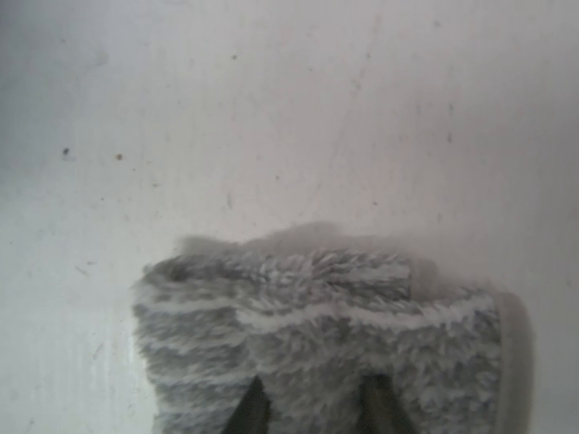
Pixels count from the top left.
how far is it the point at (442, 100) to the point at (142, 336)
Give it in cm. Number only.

12.1

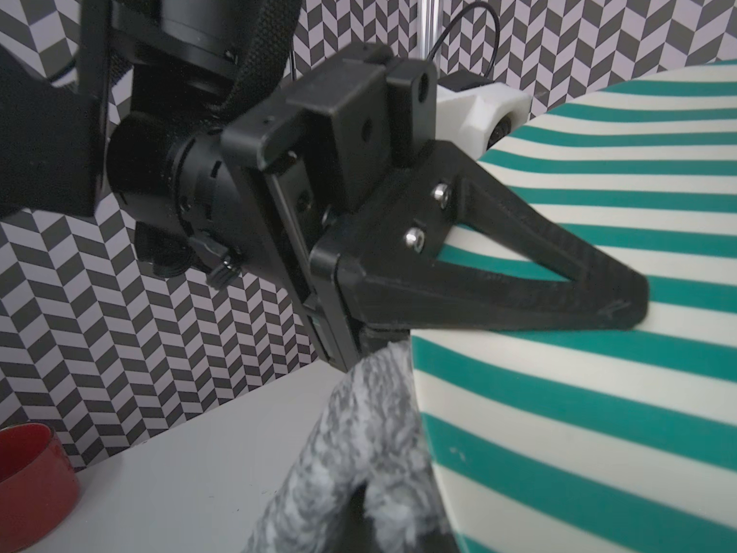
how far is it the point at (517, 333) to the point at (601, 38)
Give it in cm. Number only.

72.7

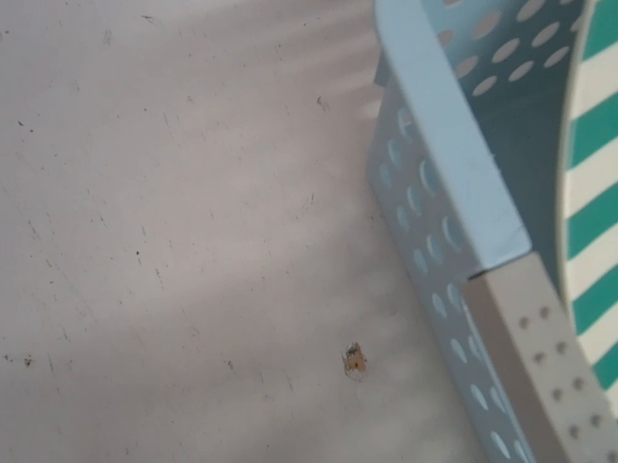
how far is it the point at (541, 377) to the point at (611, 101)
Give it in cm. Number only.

6.6

